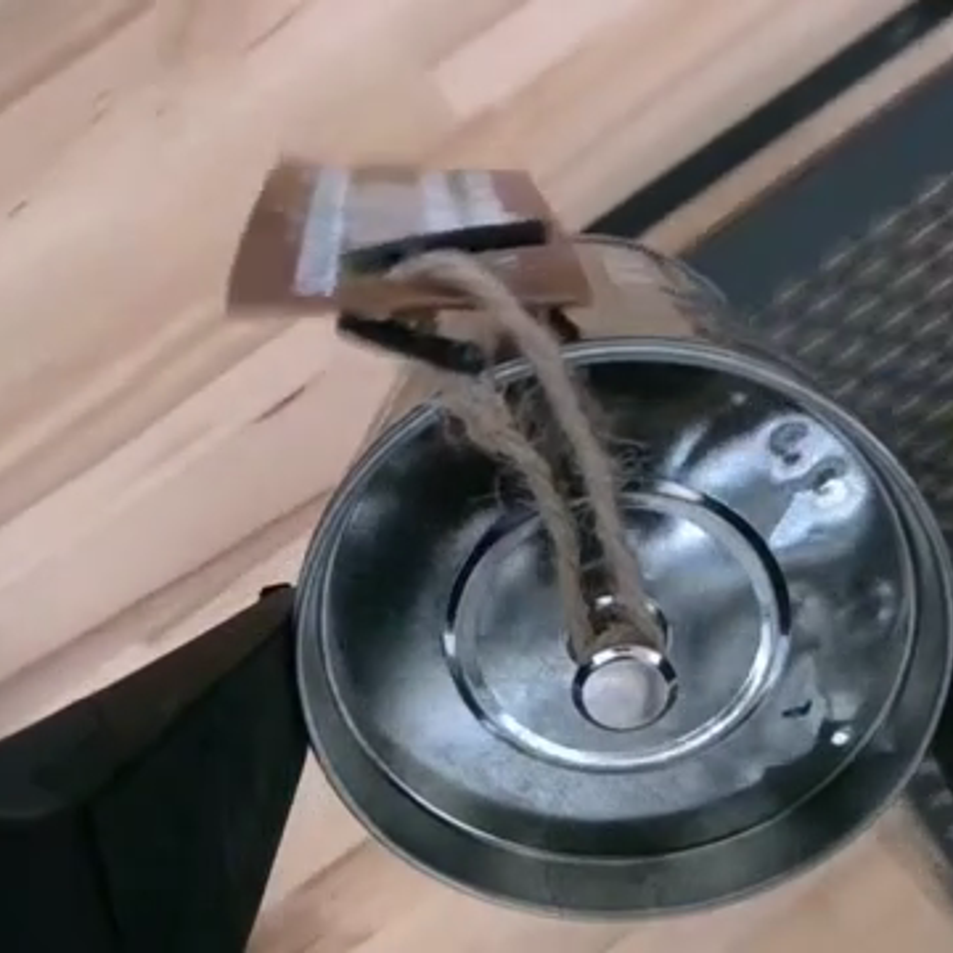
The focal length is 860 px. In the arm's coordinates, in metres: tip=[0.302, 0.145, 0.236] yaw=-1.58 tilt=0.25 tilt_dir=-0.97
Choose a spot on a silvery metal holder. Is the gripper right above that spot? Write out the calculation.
Silvery metal holder: pixel (623, 694)
Where the gripper would land: (623, 634)
Error right in the image ≈ -0.006 m
Error up in the image ≈ 0.001 m
Image right, in the arm's axes = (cos(yaw), sin(yaw)) = (cos(-1.58), sin(-1.58)) = (-0.009, -1.000)
Image up, in the arm's axes = (-sin(yaw), cos(yaw)) = (1.000, -0.009)
Move = error right * image right + error up * image up = -0.006 * (-0.009, -1.000) + 0.001 * (1.000, -0.009) = (0.001, 0.006) m
Target = tip + move = (0.302, 0.145) + (0.001, 0.006) = (0.303, 0.151) m
Distance to move = sqrt(0.001^2 + 0.006^2) = 0.006 m
Lined up (within 0.02 m)? 0.006 < 0.02, so yes
